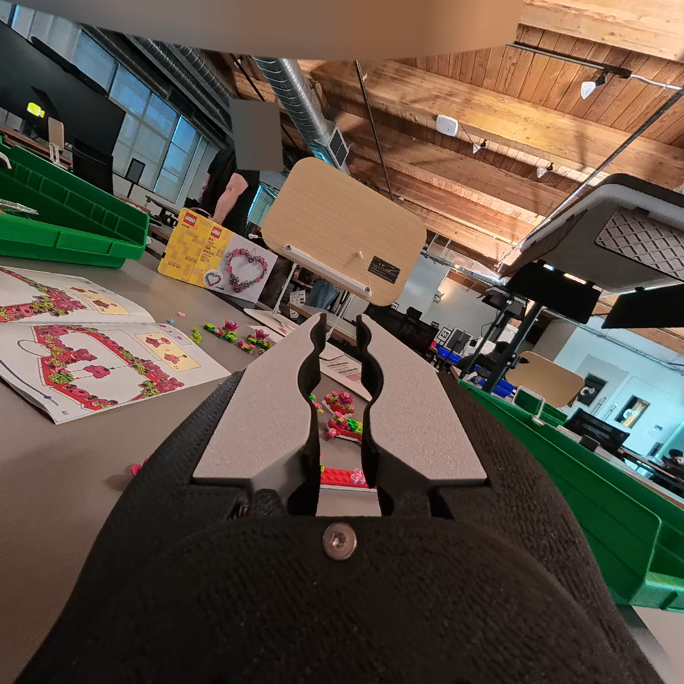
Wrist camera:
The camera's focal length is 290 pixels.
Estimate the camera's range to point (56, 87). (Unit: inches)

162.8 in

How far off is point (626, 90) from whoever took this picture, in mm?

2369 mm

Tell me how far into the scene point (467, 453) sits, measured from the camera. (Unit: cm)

6.9 cm

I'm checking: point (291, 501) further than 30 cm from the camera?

Nope

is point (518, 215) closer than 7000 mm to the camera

Yep

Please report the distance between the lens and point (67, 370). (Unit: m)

0.208 m

